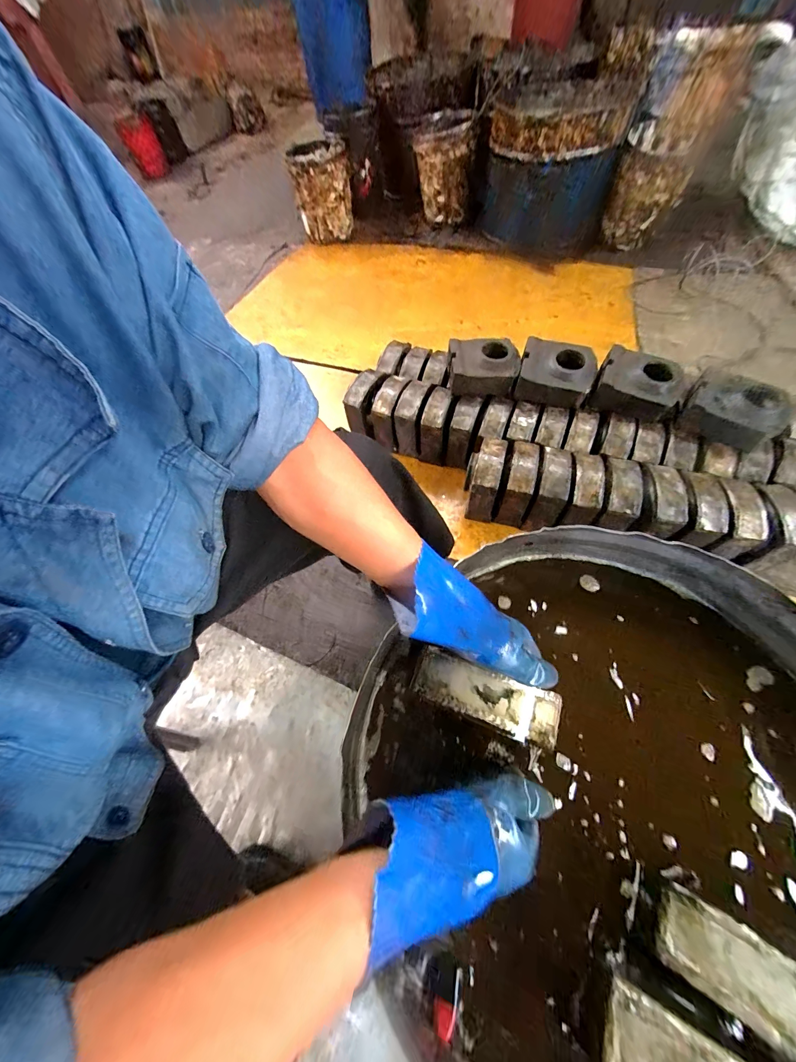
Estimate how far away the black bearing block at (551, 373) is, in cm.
92.1
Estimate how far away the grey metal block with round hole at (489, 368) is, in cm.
95.7
